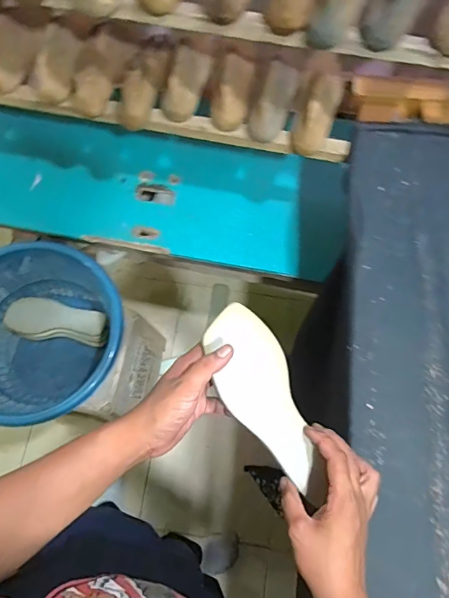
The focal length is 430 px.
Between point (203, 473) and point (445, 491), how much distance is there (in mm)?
898

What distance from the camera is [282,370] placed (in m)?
0.49

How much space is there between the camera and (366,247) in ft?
2.12

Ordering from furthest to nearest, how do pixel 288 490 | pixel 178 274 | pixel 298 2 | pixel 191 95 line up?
pixel 178 274 > pixel 191 95 > pixel 298 2 > pixel 288 490

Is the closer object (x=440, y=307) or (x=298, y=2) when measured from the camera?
(x=298, y=2)

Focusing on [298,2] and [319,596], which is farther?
[298,2]

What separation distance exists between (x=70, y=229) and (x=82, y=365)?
1.141ft

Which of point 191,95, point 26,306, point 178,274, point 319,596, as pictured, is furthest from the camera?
point 178,274

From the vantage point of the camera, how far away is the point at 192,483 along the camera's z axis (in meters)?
1.30

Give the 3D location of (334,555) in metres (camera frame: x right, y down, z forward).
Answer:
(0.104, 0.243, 0.404)

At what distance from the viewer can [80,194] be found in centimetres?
103.8

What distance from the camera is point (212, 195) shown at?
1.00 meters

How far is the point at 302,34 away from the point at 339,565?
2.032ft

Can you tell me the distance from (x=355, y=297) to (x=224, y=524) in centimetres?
98.3

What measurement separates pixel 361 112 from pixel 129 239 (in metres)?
0.54

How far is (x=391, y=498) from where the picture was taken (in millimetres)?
539

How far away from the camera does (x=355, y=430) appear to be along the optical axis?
562 mm

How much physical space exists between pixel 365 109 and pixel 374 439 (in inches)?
22.55

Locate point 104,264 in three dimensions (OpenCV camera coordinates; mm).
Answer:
(-376, -107, 1343)

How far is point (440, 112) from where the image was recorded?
73.9 cm

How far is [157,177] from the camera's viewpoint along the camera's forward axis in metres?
1.01

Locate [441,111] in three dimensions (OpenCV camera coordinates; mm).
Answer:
(375, -325, 739)

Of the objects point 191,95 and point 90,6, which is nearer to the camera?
point 90,6
